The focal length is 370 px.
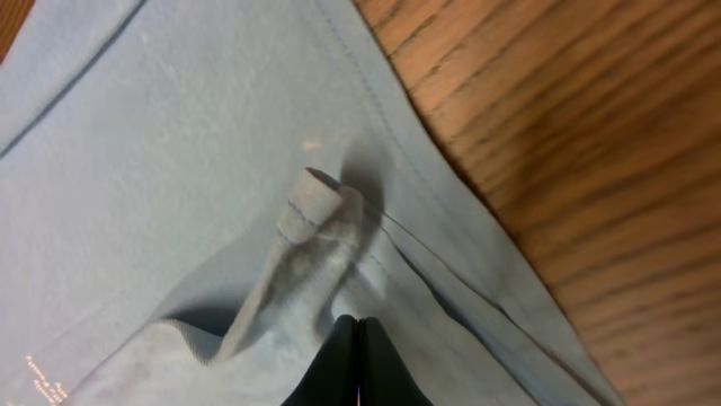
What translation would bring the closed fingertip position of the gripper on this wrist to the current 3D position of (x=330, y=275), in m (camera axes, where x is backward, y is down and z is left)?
(-0.036, -0.008, 0.009)

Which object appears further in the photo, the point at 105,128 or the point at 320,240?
the point at 105,128

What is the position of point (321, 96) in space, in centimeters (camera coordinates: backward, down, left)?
(-12.1, -3.5, 1.2)

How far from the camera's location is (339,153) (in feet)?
0.405

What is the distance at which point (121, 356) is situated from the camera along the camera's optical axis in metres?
0.185

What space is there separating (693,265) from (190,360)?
18.8 centimetres

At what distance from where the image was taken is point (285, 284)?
0.137 m

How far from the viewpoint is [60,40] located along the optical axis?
155mm

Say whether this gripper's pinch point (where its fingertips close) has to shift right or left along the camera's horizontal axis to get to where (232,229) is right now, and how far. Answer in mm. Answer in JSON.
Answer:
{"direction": "left", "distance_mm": 49}

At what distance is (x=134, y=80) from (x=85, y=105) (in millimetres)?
32

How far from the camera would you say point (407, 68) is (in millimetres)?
110

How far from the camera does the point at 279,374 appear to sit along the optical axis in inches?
5.91

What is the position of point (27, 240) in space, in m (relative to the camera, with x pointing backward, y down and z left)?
(-0.192, 0.021, 0.175)

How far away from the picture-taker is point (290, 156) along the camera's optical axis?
130 millimetres

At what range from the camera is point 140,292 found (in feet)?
0.563

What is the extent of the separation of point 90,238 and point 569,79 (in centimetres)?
20.8

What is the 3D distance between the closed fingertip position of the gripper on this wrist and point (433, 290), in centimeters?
3.8

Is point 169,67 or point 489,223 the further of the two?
point 169,67

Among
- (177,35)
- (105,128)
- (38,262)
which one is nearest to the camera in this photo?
(177,35)

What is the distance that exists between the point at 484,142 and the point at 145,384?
0.195 meters

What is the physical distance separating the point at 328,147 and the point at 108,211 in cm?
11.5

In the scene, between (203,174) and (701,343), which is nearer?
(701,343)

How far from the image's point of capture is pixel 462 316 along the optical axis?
0.121 m

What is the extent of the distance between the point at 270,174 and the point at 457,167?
0.218ft

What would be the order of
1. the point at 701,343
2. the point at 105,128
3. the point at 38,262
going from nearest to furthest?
1. the point at 701,343
2. the point at 105,128
3. the point at 38,262

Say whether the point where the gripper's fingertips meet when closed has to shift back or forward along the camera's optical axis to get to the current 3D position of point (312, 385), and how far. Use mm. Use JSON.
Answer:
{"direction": "back", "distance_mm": 35}

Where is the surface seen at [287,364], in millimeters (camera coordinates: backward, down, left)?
(-147, 66, 28)
